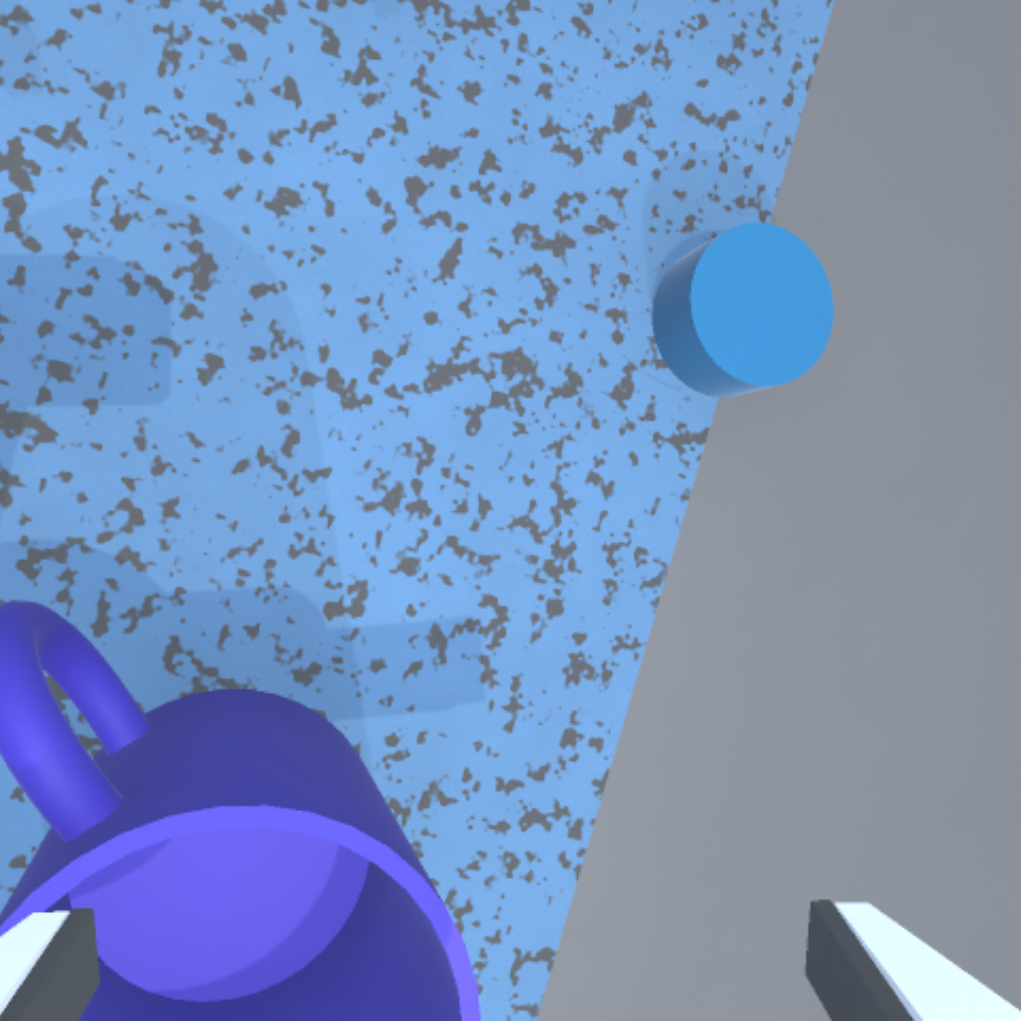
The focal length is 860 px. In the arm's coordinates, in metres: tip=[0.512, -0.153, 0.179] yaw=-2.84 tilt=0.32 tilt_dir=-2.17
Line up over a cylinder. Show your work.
Cylinder: at (743, 311)
Going straight down, the gripper lands at: (328, 709)
Gap right in the image: about 0.106 m
Gap up in the image: about 0.101 m
Image right, in the arm's axes = (cos(yaw), sin(yaw)) = (cos(-2.84), sin(-2.84)) = (-0.955, -0.297)
Image up, in the arm's axes = (-sin(yaw), cos(yaw)) = (0.297, -0.955)
Move = gap right * image right + gap up * image up = 0.106 * (-0.955, -0.297) + 0.101 * (0.297, -0.955) = (-0.071, -0.128) m
Goal = tip + move = (0.512, -0.153) + (-0.071, -0.128) = (0.441, -0.281) m
Length of the move = sqrt((-0.071)^2 + (-0.128)^2) = 0.146 m
Lined up before moving (within 0.02 m)? 0.146 >= 0.02, so no
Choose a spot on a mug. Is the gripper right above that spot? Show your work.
Mug: at (218, 888)
Going straight down, the gripper lands at: (328, 709)
Gap right in the image: about -0.026 m
Gap up in the image: about -0.040 m
Image right, in the arm's axes = (cos(yaw), sin(yaw)) = (cos(-2.84), sin(-2.84)) = (-0.955, -0.297)
Image up, in the arm's axes = (-sin(yaw), cos(yaw)) = (0.297, -0.955)
Move = gap right * image right + gap up * image up = -0.026 * (-0.955, -0.297) + (-0.040) * (0.297, -0.955) = (0.013, 0.046) m
Goal = tip + move = (0.512, -0.153) + (0.013, 0.046) = (0.525, -0.107) m
Length of the move = sqrt(0.013^2 + 0.046^2) = 0.048 m
Lined up (within 0.02 m)? 0.048 >= 0.02, so no
